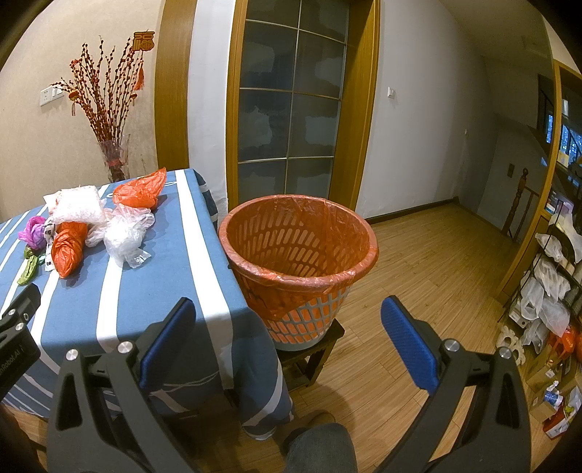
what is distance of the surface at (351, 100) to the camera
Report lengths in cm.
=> 144 centimetres.
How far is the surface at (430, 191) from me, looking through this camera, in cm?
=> 243 centimetres.
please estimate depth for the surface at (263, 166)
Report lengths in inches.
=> 61 inches.
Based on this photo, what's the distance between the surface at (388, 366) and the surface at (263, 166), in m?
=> 1.48 metres.
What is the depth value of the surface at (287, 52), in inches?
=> 45 inches.
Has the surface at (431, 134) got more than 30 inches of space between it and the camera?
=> Yes.
